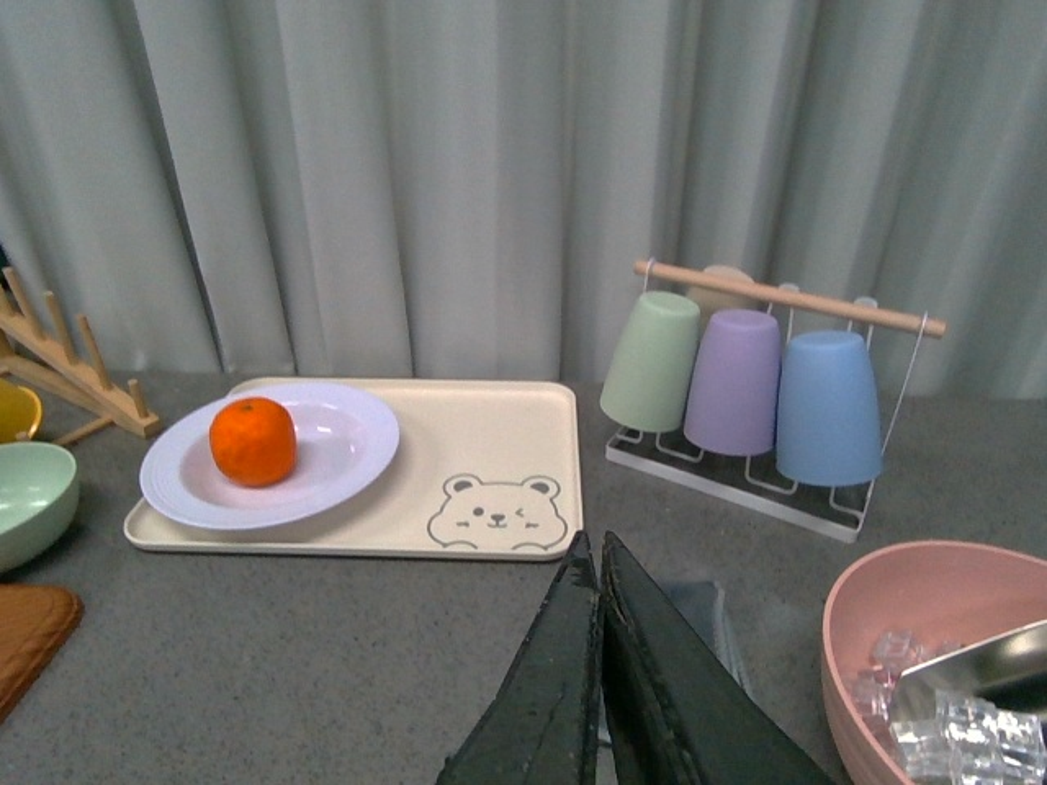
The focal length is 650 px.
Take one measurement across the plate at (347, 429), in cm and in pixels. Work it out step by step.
Physical size ~ 22.5 cm
Opposite edges: (139, 481), (398, 430)
Size in pixels = sqrt((398 - 139)**2 + (481 - 430)**2) = 264 px
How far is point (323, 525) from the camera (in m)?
0.554
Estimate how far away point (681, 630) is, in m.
0.078
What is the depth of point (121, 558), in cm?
52.1
